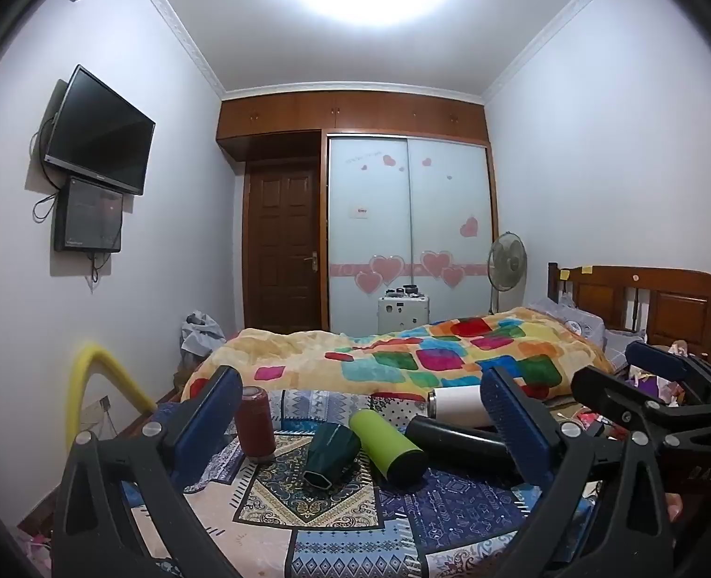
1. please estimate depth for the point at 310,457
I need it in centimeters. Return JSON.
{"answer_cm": 34.4}
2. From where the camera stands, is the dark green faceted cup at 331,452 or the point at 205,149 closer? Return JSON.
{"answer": "dark green faceted cup at 331,452"}
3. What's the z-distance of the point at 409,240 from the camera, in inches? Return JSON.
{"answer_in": 92.1}
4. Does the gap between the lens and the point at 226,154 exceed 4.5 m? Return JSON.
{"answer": false}
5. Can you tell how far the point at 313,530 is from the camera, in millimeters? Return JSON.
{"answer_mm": 248}
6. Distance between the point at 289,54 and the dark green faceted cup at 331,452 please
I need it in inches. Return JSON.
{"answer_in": 98.0}
